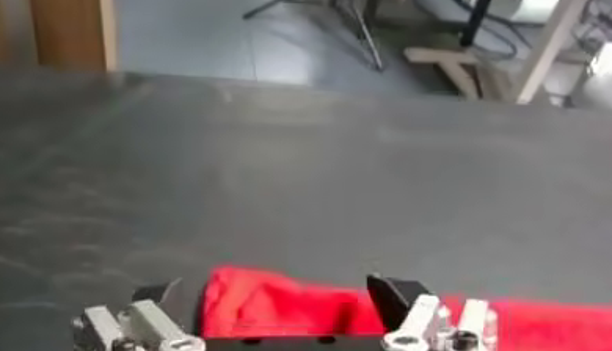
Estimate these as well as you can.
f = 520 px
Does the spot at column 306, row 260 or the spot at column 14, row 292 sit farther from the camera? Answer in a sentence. The spot at column 306, row 260 is the more distant one.
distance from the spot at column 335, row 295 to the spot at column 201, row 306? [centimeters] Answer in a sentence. The distance is about 5.9 centimetres.
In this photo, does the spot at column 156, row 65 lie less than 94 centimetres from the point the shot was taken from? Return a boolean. False
